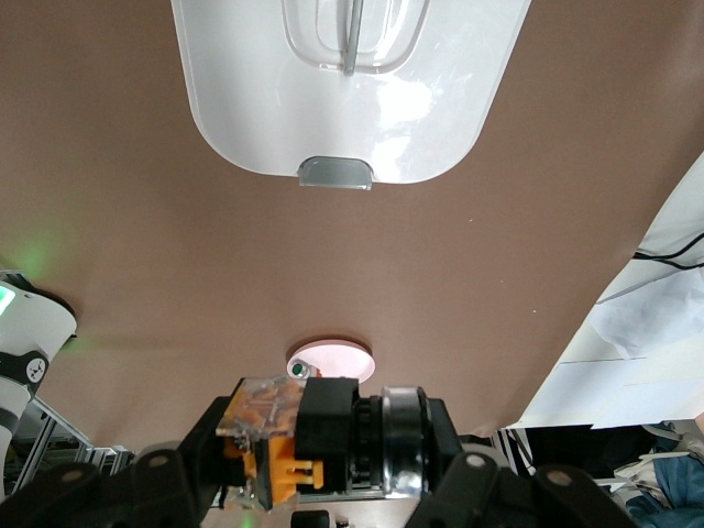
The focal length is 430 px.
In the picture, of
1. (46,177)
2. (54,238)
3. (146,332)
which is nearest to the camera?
(46,177)

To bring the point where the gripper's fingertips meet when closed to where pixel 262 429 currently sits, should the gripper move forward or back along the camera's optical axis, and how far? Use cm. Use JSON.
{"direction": "back", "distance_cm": 3.9}

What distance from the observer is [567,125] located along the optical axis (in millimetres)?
524

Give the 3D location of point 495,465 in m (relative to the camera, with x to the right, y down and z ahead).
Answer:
(0.037, 0.051, 0.111)

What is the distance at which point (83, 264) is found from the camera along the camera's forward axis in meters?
0.654

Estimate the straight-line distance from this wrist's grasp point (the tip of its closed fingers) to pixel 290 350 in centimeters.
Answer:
72.1

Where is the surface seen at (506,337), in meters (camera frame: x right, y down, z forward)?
(0.311, 0.141, 0.877)

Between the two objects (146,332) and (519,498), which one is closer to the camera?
(519,498)

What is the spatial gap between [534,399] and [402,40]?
1072 mm

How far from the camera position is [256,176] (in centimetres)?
55.3

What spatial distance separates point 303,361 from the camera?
883 mm

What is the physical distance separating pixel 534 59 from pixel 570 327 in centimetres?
58.6

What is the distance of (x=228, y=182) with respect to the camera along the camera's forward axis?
0.558 metres

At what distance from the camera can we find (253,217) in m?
0.604

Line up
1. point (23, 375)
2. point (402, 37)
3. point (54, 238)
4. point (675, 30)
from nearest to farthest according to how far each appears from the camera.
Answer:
point (402, 37)
point (675, 30)
point (54, 238)
point (23, 375)

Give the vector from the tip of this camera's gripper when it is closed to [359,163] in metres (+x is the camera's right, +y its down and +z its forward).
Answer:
(0.013, -0.153, 0.203)

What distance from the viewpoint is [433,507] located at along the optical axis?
0.286ft

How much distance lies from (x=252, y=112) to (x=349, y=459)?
0.282 meters

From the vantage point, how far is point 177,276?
2.255 feet

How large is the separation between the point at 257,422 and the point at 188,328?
72.3 cm

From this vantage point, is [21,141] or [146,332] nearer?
[21,141]

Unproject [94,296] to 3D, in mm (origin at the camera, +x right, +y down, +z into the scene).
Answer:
(-439, 47, 710)

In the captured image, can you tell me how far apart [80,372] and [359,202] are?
71.9cm

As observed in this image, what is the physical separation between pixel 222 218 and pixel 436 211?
30.4 centimetres

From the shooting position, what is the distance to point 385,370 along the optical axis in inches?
37.49

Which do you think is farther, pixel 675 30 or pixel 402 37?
pixel 675 30

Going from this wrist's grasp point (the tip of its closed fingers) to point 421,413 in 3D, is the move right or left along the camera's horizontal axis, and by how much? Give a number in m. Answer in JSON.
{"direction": "right", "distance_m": 0.031}
